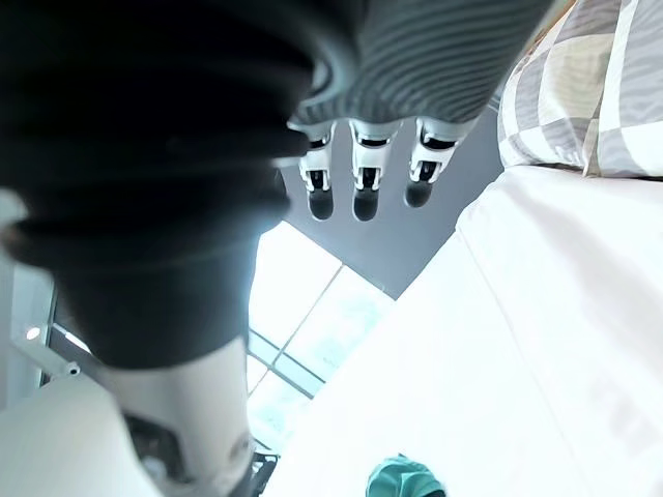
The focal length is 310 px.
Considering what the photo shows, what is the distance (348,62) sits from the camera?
69 mm

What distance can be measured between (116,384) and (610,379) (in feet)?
0.997

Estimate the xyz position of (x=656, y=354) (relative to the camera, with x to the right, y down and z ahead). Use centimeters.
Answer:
(22.4, 6.3, 20.5)

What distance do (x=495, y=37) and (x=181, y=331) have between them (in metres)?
0.095

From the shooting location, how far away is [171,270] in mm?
57

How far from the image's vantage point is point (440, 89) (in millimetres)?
87

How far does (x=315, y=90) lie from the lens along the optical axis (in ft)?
0.247

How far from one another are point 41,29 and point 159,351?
0.180ft

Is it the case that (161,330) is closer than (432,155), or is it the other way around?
(161,330)

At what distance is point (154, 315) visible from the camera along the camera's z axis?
60mm

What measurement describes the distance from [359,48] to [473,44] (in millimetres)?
28

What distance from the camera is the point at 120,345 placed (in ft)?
0.204

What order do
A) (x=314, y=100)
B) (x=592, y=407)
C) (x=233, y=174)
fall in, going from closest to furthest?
(x=233, y=174) → (x=314, y=100) → (x=592, y=407)

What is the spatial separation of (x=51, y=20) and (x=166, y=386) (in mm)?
65

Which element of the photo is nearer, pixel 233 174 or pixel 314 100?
pixel 233 174

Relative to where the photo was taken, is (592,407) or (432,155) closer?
(432,155)

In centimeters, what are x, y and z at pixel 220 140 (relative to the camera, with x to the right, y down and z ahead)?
(-1.8, -2.1, 5.3)

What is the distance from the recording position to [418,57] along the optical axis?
0.074 metres

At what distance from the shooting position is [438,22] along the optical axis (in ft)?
0.213

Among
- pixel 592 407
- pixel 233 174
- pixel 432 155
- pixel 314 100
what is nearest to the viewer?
pixel 233 174

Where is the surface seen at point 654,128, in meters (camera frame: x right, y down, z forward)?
(0.258, -0.103, 0.236)

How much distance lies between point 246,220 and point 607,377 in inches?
11.60

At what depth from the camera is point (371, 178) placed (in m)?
0.185
